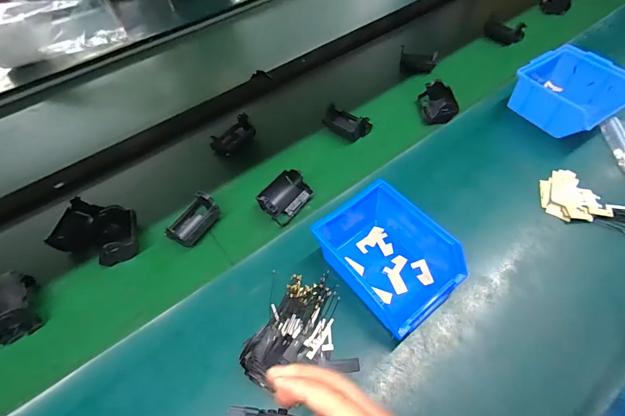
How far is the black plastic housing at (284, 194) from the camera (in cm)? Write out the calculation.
Edge pixels: (263, 211), (301, 173)
Physical size ≈ 7.7 cm
Apparent size = sqrt((301 - 263)^2 + (211 - 173)^2) = 54 px
Focal length ≈ 340 px
Depth = focal length * physical size / apparent size = 340 * 7.7 / 54 = 48.5 cm
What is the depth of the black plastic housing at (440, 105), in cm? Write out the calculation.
Edge pixels: (427, 83), (446, 123)
Physical size ≈ 7.6 cm
Apparent size = sqrt((446 - 427)^2 + (123 - 83)^2) = 44 px
Depth = focal length * physical size / apparent size = 340 * 7.6 / 44 = 58.7 cm
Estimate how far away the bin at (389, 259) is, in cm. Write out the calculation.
Edge pixels: (346, 202), (439, 306)
Physical size ≈ 15.7 cm
Apparent size = sqrt((439 - 346)^2 + (306 - 202)^2) = 140 px
Depth = focal length * physical size / apparent size = 340 * 15.7 / 140 = 38.1 cm
